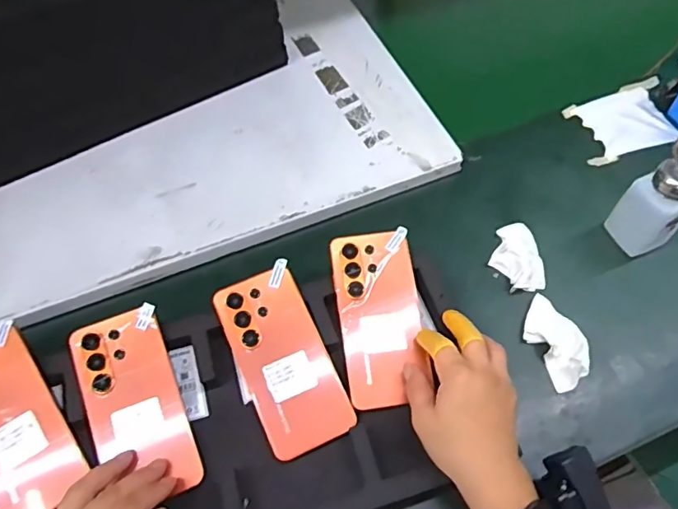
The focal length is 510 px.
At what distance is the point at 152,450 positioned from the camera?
43.4cm

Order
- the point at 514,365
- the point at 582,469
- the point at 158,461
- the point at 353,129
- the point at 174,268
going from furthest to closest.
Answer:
the point at 353,129 → the point at 174,268 → the point at 514,365 → the point at 158,461 → the point at 582,469

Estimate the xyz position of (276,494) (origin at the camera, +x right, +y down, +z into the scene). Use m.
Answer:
(-0.052, 0.201, 0.418)

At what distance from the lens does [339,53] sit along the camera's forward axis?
72.5 cm

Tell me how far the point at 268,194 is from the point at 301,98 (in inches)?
6.32

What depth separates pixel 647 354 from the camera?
0.49m

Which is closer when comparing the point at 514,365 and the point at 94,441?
the point at 94,441

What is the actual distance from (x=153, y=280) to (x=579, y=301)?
0.44 meters

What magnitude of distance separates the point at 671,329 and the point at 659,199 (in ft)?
0.44

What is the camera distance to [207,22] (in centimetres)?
63.6

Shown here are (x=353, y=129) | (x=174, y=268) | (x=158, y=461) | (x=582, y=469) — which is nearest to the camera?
(x=582, y=469)

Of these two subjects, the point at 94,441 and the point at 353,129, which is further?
the point at 353,129

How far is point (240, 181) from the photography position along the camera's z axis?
597mm

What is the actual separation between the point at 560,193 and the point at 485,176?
0.09m

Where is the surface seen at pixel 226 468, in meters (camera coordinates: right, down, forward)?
(-0.095, 0.183, 0.433)

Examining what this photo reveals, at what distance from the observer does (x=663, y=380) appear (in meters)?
0.47

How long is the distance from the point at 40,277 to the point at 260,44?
375 mm

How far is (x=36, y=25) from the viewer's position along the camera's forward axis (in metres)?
0.58

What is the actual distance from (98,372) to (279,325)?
162 millimetres

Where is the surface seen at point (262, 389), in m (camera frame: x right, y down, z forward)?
(-0.068, 0.123, 0.461)

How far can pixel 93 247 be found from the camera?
0.55 m

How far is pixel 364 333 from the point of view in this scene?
48.1 cm

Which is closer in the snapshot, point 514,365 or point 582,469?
point 582,469
